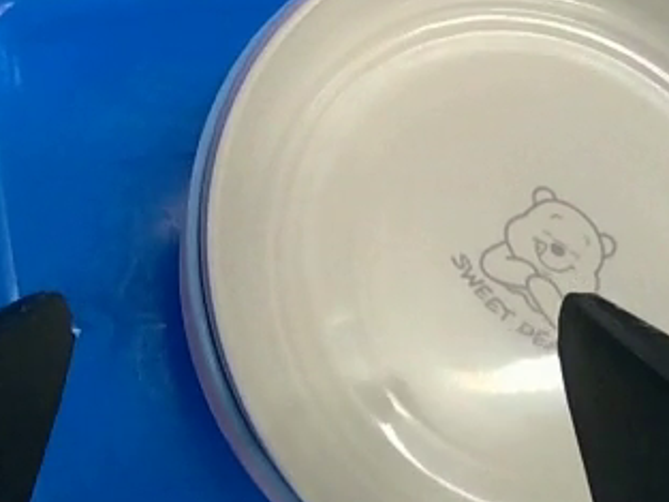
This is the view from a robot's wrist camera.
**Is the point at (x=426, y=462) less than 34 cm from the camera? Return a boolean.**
true

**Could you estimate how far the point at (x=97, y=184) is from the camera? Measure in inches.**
11.3

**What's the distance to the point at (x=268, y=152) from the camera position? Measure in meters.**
0.229

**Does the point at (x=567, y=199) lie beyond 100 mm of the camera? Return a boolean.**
true

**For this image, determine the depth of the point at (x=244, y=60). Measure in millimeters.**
229

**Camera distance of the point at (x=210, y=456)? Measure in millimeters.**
274

